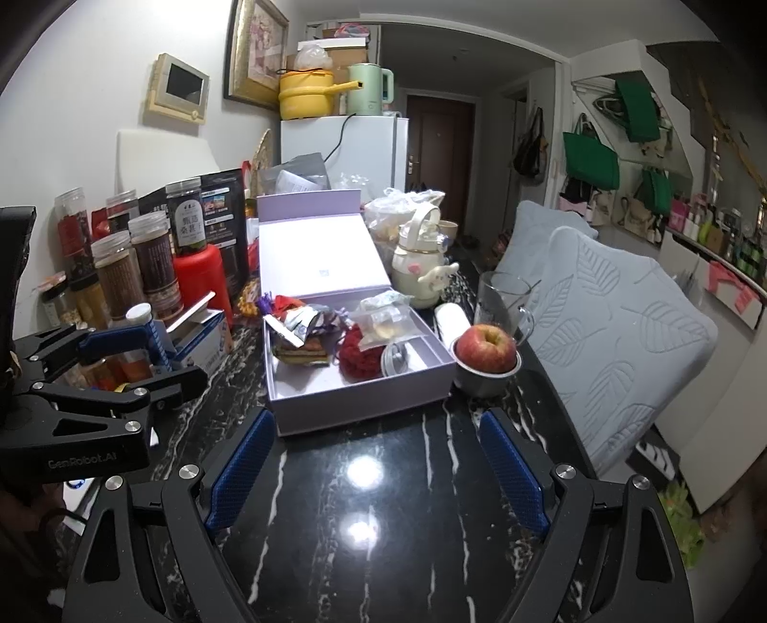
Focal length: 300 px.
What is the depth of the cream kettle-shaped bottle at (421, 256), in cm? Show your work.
Physical size ≈ 10.0 cm
Edges: (392, 267), (444, 249)
Size in pixels = √((444 − 392)² + (267 − 249)²) = 55 px
Distance = focal length × physical size / size in pixels = 300 × 10.0 / 55 = 54.5 cm
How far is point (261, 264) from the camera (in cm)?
49.4
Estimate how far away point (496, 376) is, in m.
0.33
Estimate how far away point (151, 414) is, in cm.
10.0
